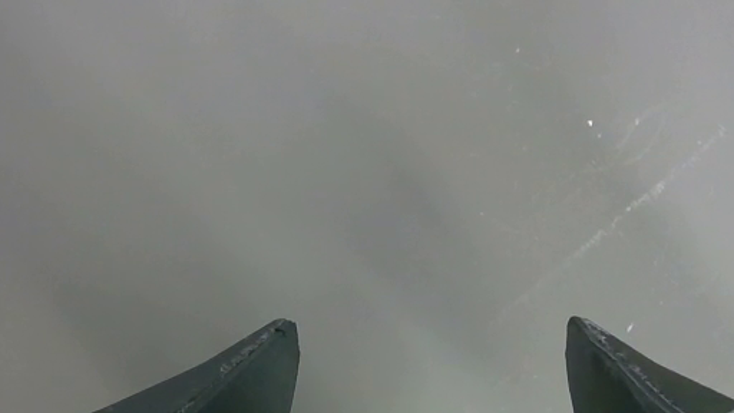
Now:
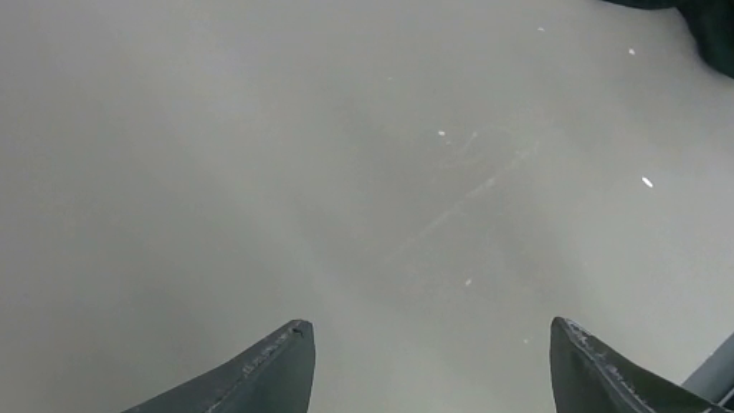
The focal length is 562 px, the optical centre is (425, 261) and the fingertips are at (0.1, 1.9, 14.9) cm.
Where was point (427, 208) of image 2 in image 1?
[571, 230]
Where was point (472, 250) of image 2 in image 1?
[631, 285]
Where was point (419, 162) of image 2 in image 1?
[559, 167]
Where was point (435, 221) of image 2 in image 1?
[581, 247]
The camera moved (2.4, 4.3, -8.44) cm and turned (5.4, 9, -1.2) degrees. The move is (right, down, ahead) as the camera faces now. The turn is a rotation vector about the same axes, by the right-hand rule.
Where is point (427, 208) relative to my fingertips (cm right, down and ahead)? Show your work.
Same point in image 1: (571, 230)
Lens distortion: small
Corrected for the turn = (571, 230) rotated by (-5.4, -9, 1.2) degrees = (480, 285)
Disparity in y = 285 - 208 = 77 px
Pixels from centre = 285 - 261 = 24 px
Depth = (focal length × move down - pixels from centre × move ahead) / disparity = (562 × 4.3 - 24 × (-8.44)) / 77 = (2416.6 - (-202.56)) / 77 = 2619.16 / 77 = 34.0 cm
Right of the camera = (x - centre x) × depth / focal length = (427 - 425) × 34.0 / 562 = 0.1 cm
Down from the camera = (y - centre y) × depth / focal length = (208 - 261) × 34.0 / 562 = -3.2 cm
Offset = (right, down, depth) - fingertips = (0.1, -3.2, 34.0) - (0.1, 1.9, 14.9) = (0.0, -5.1, 19.1) cm
If I closed now, would that point be between the fingertips? no
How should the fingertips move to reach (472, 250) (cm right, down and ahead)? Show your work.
Same point in image 1: (631, 285)
Lens distortion: small
Corrected for the turn = (631, 285) rotated by (-5.4, -9, 1.2) degrees = (536, 340)
Disparity in y = 340 - 250 = 90 px
Pixels from centre = 340 - 261 = 79 px
Depth = (focal length × move down - pixels from centre × move ahead) / disparity = (562 × 4.3 - 79 × (-8.44)) / 90 = (2416.6 - (-666.76)) / 90 = 3083.36 / 90 = 34.3 cm
Right of the camera = (x - centre x) × depth / focal length = (472 - 425) × 34.3 / 562 = 2.9 cm
Down from the camera = (y - centre y) × depth / focal length = (250 - 261) × 34.3 / 562 = -0.7 cm
Offset = (right, down, depth) - fingertips = (2.9, -0.7, 34.3) - (0.1, 1.9, 14.9) = (2.8, -2.6, 19.4) cm
If I closed now, would that point be between the fingertips? no
